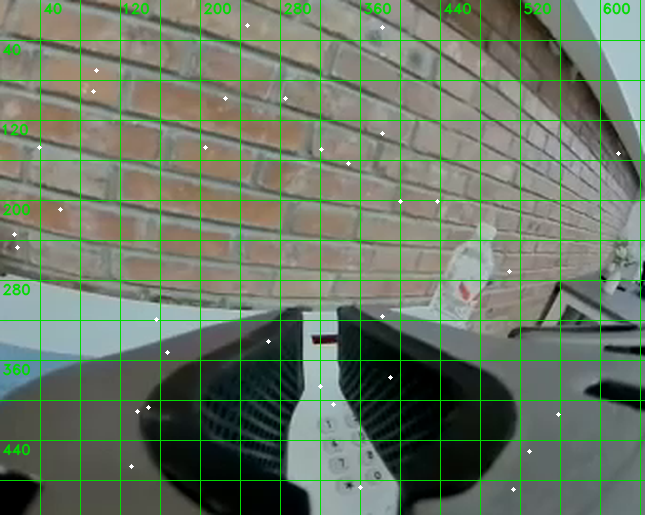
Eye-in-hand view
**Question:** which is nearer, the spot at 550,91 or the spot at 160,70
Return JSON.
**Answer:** {"value": "spot at 160,70"}

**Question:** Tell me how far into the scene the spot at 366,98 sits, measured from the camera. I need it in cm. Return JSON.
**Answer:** {"value_cm": 37.2}

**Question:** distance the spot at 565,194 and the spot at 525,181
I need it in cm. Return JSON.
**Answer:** {"value_cm": 33.2}

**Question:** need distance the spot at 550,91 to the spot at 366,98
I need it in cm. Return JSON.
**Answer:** {"value_cm": 59.5}

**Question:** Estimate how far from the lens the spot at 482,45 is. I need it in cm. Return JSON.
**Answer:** {"value_cm": 40.2}

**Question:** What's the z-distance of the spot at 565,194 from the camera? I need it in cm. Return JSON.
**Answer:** {"value_cm": 79.9}

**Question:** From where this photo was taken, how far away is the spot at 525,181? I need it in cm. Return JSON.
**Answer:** {"value_cm": 64.6}

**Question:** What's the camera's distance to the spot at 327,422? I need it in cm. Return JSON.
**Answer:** {"value_cm": 35.5}

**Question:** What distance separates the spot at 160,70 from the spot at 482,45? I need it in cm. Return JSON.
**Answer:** {"value_cm": 56.3}

